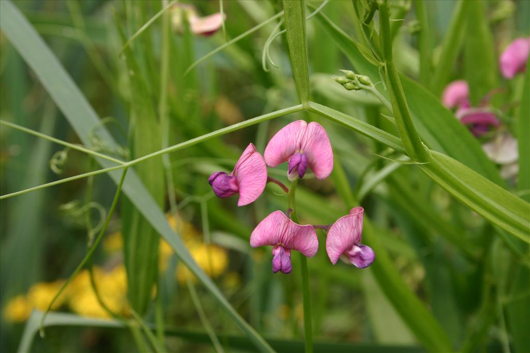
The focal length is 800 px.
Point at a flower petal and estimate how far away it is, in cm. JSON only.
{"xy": [285, 234], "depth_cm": 20.2}
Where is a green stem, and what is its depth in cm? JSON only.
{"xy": [90, 250], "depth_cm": 23.6}
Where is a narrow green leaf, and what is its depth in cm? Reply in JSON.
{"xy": [154, 184], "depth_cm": 28.3}
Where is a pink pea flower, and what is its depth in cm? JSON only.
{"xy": [301, 150], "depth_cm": 20.3}
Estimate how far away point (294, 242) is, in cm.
20.2
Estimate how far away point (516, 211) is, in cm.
21.3
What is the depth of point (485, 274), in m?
0.308
